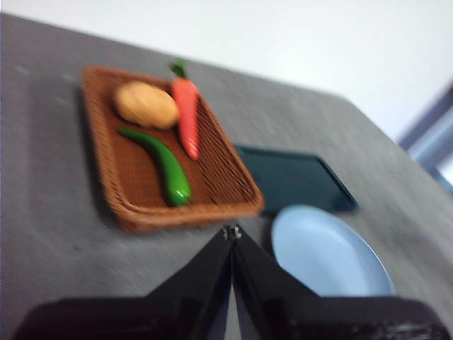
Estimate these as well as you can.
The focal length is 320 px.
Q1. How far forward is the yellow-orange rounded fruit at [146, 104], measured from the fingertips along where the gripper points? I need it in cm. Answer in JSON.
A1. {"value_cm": 35.6}

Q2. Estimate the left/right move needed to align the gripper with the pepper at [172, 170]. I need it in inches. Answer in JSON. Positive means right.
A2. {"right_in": -3.0}

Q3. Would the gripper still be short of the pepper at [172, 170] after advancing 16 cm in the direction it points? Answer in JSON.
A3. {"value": true}

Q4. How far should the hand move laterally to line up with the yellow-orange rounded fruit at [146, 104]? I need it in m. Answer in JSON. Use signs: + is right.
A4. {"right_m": -0.123}

